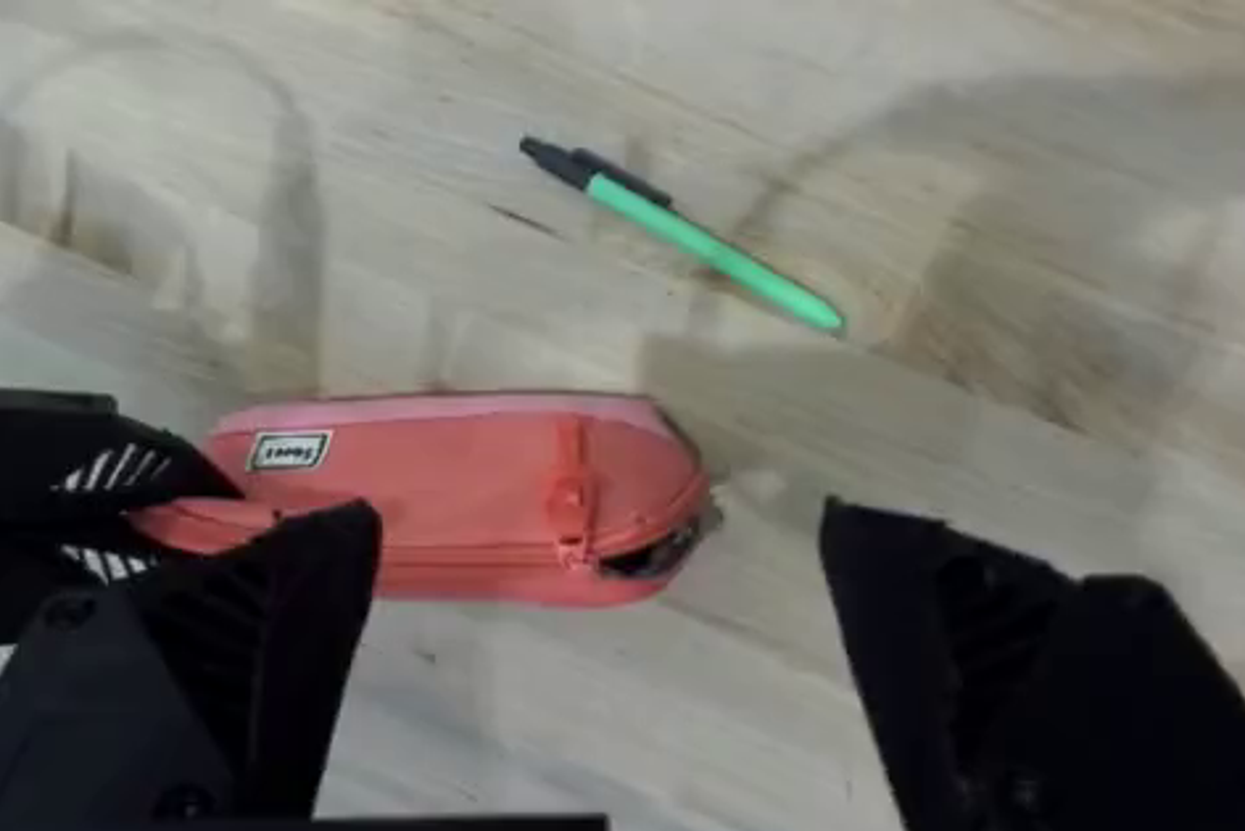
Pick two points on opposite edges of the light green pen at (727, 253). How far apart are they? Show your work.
Actual span ≈ 14.5 cm
Opposite edges: (528, 137), (843, 321)
Apparent span = √((843 − 528)² + (321 − 137)²) = 365 px
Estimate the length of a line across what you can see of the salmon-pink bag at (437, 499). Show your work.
Actual span ≈ 20.4 cm
Opposite edges: (183, 499), (708, 499)
Apparent span = 708 − 183 = 525 px
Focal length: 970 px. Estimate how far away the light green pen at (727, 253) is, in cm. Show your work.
Distance from the camera = focal length × actual span / apparent span = 970 × 14.5 / 365 = 38.5 cm
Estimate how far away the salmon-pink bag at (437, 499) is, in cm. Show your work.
Distance from the camera = focal length × actual span / apparent span = 970 × 20.4 / 525 = 37.7 cm
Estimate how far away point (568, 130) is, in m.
0.39
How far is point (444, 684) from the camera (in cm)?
46.7
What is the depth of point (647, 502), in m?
0.35
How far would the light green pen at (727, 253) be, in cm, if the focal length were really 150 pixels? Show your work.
Distance from the camera = focal length × actual span / apparent span = 150 × 14.5 / 365 = 6.0 cm
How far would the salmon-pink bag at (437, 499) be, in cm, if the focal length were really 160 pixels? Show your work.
Distance from the camera = focal length × actual span / apparent span = 160 × 20.4 / 525 = 6.2 cm
